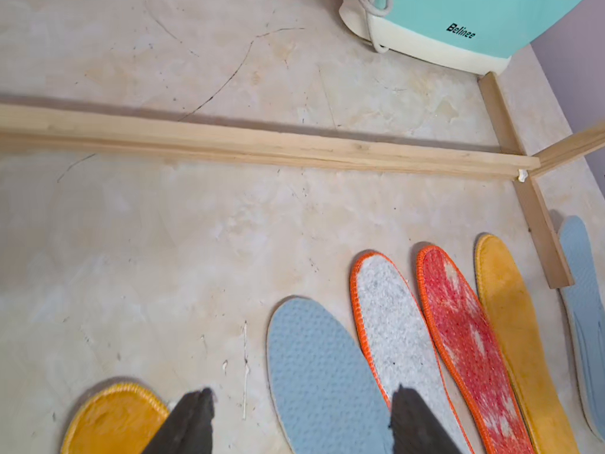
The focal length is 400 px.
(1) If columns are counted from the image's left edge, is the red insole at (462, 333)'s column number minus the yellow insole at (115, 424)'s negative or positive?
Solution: positive
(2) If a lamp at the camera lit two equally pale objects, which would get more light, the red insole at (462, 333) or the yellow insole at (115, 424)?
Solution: the yellow insole
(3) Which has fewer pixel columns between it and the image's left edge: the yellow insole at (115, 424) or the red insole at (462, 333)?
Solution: the yellow insole
